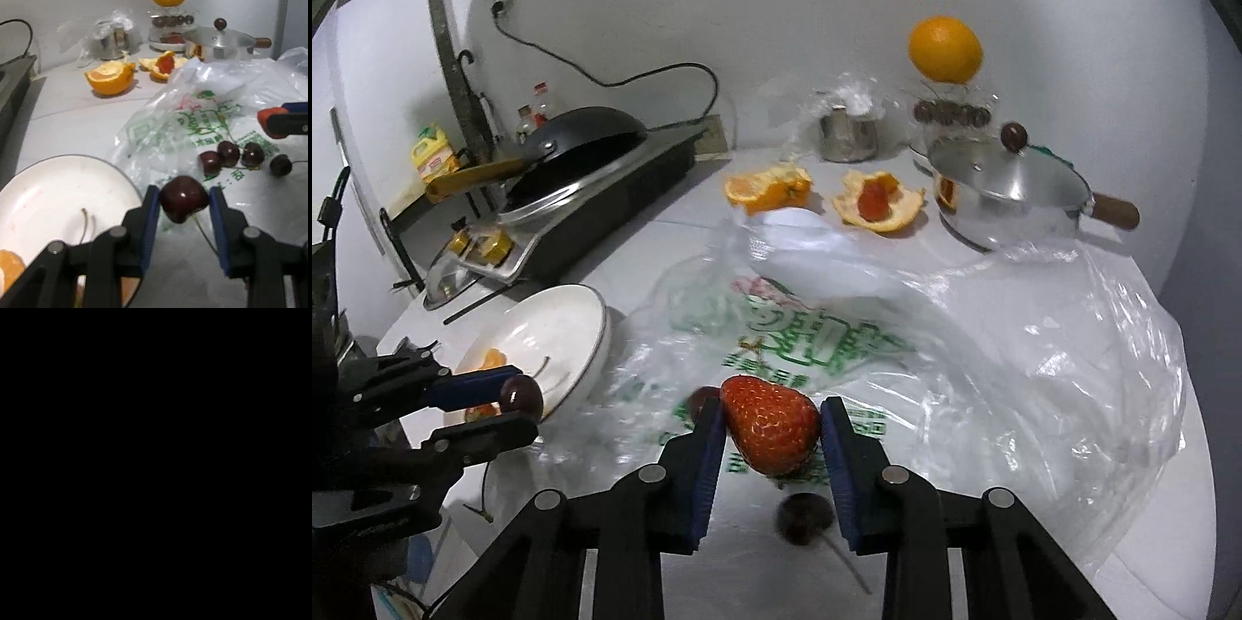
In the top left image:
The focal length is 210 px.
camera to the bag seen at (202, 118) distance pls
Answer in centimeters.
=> 29.3 cm
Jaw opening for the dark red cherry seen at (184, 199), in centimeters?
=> 2.6 cm
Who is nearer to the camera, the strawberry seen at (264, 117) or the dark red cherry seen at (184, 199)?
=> the dark red cherry
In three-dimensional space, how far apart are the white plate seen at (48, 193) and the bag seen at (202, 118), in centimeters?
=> 22.2 cm
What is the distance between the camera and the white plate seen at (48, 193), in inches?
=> 7.6 in
